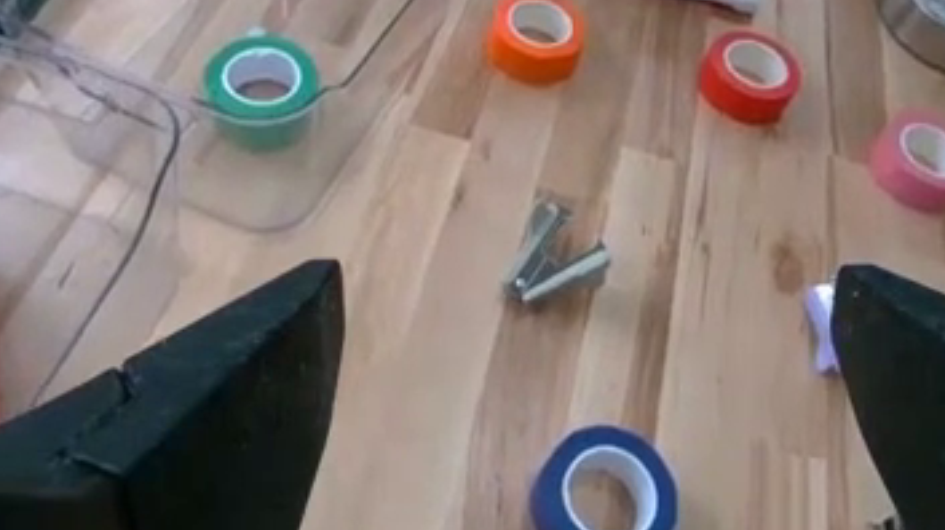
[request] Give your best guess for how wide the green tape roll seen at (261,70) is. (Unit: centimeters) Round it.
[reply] about 6 centimetres
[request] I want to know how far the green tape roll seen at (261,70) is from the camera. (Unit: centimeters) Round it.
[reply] about 49 centimetres
